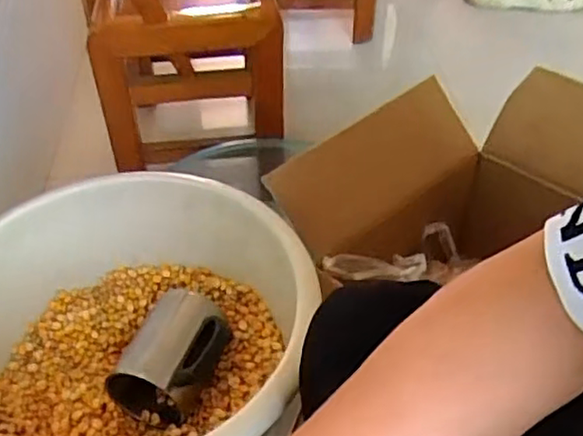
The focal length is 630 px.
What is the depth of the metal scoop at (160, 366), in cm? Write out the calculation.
Edges: (208, 297), (131, 416)
True size ≈ 13.7 cm
Size in pixels = sqrt((208 - 131)^2 + (416 - 297)^2) = 142 px
Depth = focal length * true size / size in pixels = 630 * 13.7 / 142 = 60.8 cm
